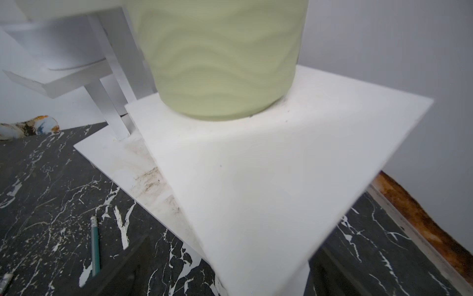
Camera-to-teal pencil range?
A: 17.1 inches
B: 9.0 inches
=> B
The teal pencil right of the gripper?
A: Yes
B: No
=> B
